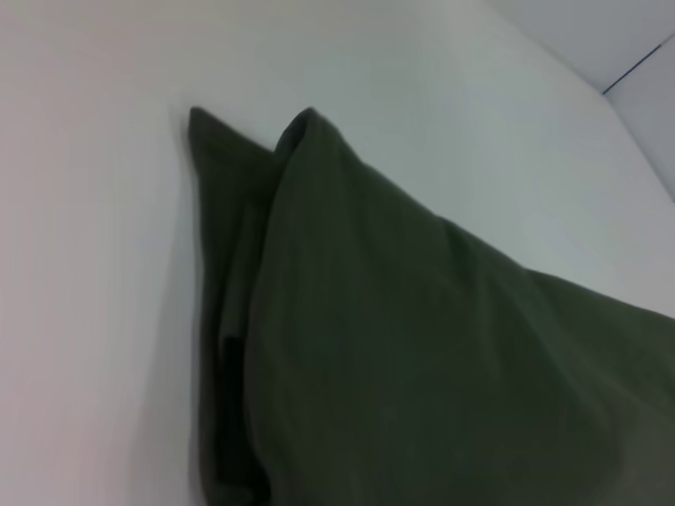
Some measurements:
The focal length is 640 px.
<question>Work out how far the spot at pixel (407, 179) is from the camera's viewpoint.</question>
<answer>451 millimeters.</answer>
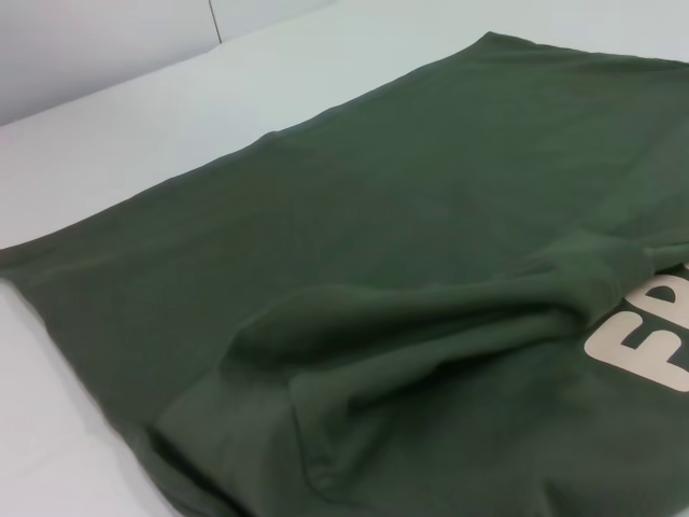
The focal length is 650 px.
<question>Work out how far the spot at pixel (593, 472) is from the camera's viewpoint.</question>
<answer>234 millimeters.</answer>
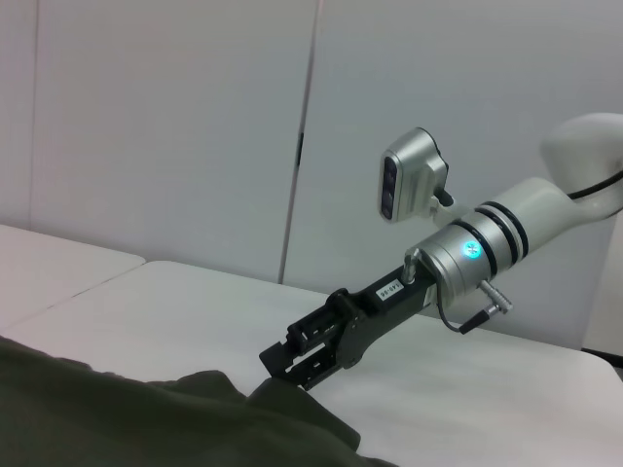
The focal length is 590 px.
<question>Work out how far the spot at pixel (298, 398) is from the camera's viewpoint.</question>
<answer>428 millimeters.</answer>
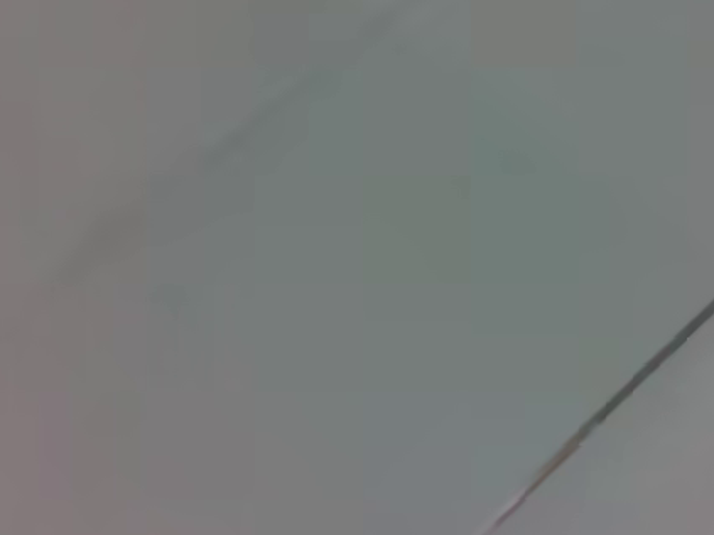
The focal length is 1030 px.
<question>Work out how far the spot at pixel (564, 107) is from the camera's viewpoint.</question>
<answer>823 millimeters.</answer>
